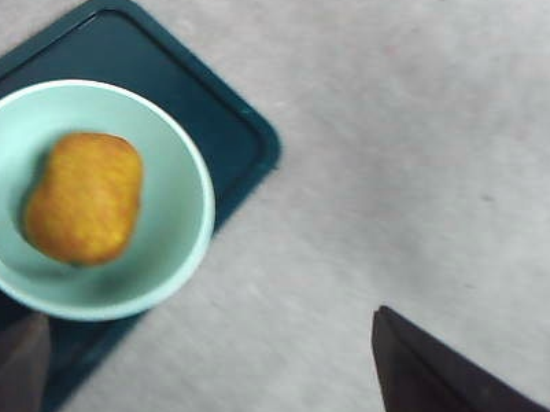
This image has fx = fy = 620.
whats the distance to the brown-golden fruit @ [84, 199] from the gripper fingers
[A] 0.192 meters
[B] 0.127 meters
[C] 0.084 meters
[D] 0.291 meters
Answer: [A]
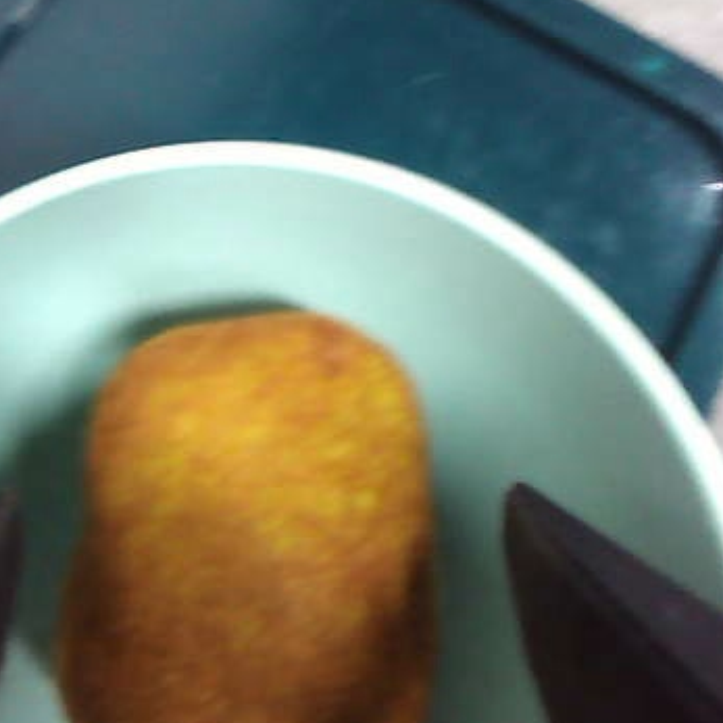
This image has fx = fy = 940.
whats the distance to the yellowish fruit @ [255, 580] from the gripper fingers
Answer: 0.009 meters
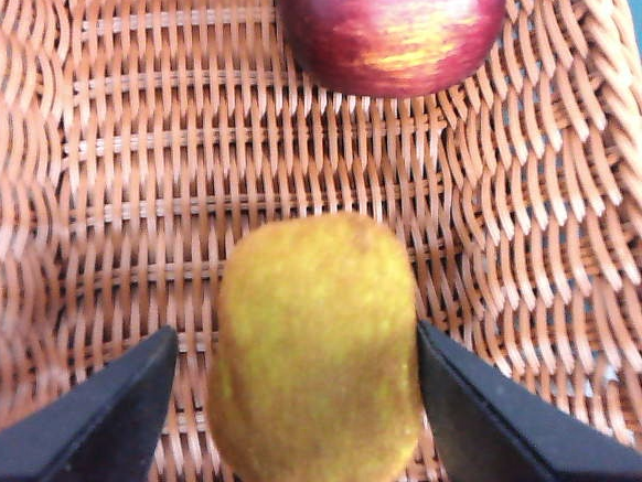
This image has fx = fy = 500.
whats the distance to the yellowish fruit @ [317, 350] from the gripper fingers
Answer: 0.014 meters
